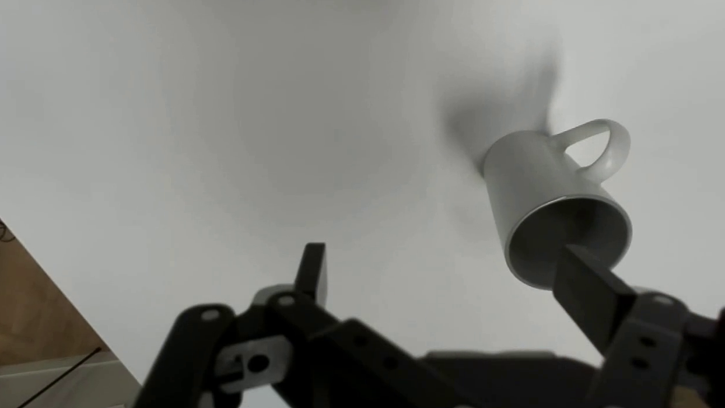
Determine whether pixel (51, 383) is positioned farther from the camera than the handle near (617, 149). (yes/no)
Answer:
Yes.
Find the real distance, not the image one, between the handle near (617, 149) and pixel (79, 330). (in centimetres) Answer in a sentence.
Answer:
It's about 222.4 cm.
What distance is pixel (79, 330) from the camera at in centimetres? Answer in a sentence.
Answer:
Pixel (79, 330) sits about 188.8 cm away.
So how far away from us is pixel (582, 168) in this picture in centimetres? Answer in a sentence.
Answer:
I'd say 29.4 cm.
